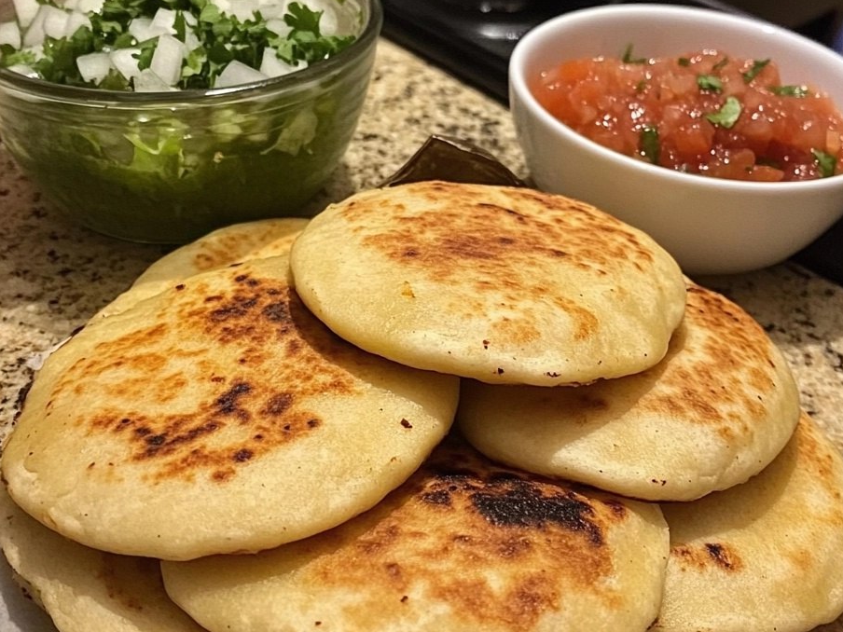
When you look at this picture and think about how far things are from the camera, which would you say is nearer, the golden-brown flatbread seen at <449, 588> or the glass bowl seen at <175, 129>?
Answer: golden-brown flatbread
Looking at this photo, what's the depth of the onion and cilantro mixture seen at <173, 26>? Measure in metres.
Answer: 0.501
